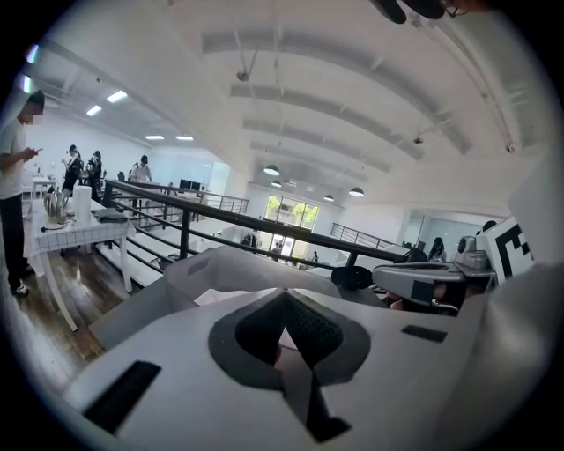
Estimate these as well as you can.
distance the point at (181,129) to the point at (245,116) (m): 2.43
camera-to-point at (205,123) distance (m): 2.29
distance the point at (387,214) to the point at (246,130) (m): 6.02
the point at (362,248) → the point at (330,123) length (m): 3.63
the point at (245,116) depth (from camera) (m): 3.50
